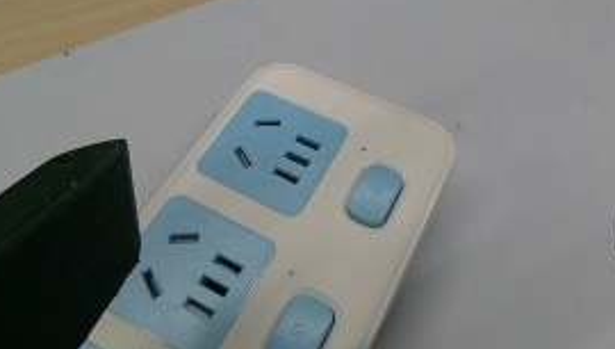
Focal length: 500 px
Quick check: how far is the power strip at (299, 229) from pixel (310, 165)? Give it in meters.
0.020 m

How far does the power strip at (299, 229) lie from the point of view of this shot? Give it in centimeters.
13.2 cm

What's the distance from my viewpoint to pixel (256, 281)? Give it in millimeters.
126 mm

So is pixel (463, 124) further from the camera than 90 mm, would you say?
Yes

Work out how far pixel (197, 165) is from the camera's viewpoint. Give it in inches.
5.7 in

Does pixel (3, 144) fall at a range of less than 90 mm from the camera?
No

